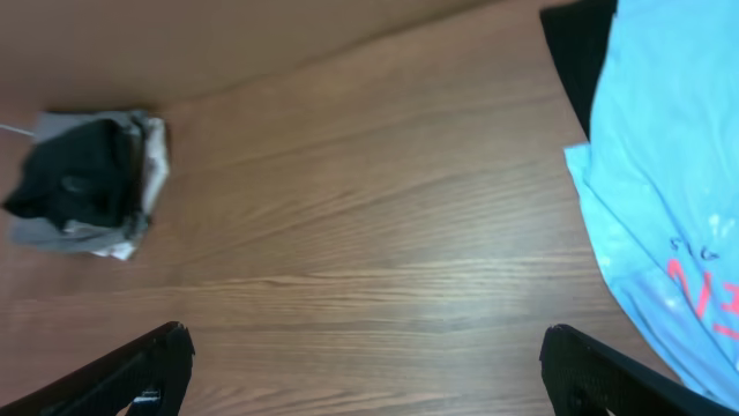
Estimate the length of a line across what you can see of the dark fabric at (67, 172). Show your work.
Actual size ≈ 16.2 cm
Edge pixels: (66, 132), (69, 220)
Size in pixels = √((69 − 66)² + (220 − 132)²) = 88 px
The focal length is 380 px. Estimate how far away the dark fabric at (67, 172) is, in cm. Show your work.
Distance from the camera = focal length × actual size ÷ size in pixels = 380 × 16.2 ÷ 88 = 70.0 cm
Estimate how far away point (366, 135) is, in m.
0.588
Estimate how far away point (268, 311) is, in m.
0.584
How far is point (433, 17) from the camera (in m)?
0.588
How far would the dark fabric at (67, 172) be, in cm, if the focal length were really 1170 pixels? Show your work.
Distance from the camera = focal length × actual size ÷ size in pixels = 1170 × 16.2 ÷ 88 = 215.4 cm
